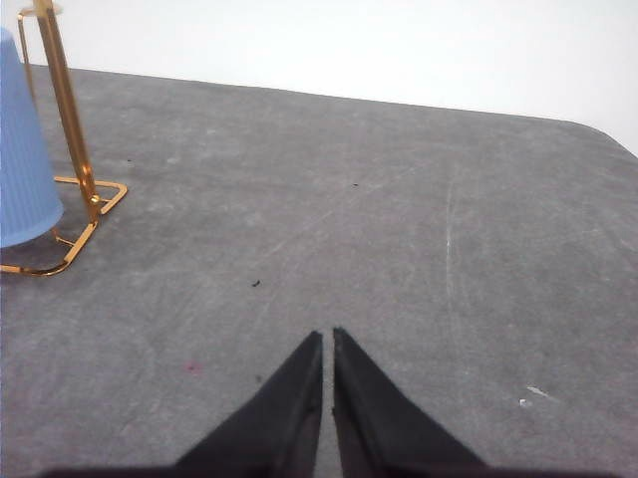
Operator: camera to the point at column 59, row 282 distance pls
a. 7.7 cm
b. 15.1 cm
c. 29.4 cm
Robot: c. 29.4 cm
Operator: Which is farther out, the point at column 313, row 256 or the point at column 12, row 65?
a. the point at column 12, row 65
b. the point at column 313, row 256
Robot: b. the point at column 313, row 256
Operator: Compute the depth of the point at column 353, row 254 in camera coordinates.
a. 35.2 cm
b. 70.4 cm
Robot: a. 35.2 cm
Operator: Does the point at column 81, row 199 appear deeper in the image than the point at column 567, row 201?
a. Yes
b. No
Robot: b. No
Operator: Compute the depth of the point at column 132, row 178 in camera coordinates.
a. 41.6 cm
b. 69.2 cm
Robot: a. 41.6 cm
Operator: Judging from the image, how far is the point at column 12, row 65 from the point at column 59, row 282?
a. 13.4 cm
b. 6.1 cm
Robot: a. 13.4 cm
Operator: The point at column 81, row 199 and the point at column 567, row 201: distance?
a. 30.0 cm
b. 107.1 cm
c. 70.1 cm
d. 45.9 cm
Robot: d. 45.9 cm
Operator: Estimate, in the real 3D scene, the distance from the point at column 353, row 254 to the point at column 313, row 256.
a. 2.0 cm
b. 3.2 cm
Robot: b. 3.2 cm
